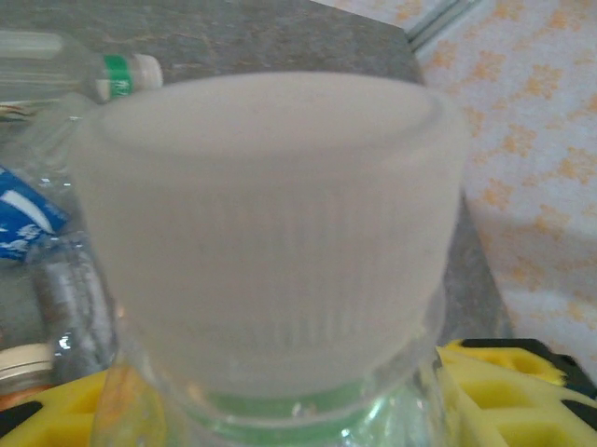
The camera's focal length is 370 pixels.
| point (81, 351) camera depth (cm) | 28.1 |
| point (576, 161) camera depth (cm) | 54.2 |
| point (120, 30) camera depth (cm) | 37.6 |
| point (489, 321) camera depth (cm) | 57.8 |
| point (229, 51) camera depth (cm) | 44.8 |
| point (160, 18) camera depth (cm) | 40.7 |
